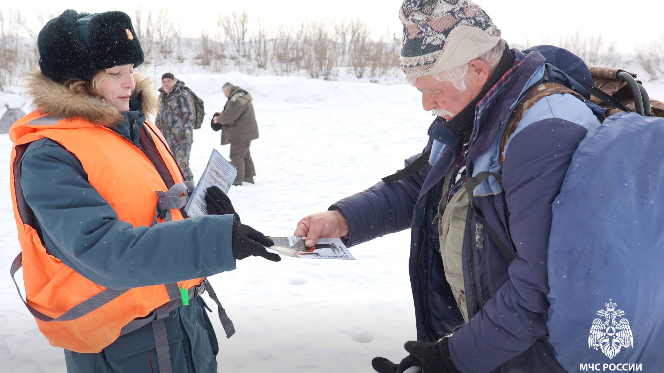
[request] how long the black fur ushanka hat near 86,44 is? Report lengths in cm. Digits only.
[reply] 27
[request] Do you know how wide the orange life vest near 129,204 is? Report lengths in cm. Digits only.
[reply] 44
[request] I need the actual distance from the black fur ushanka hat near 86,44 to the black glove near 251,243, not the on-screen one. Report lengths in cm. Digits only.
[reply] 73
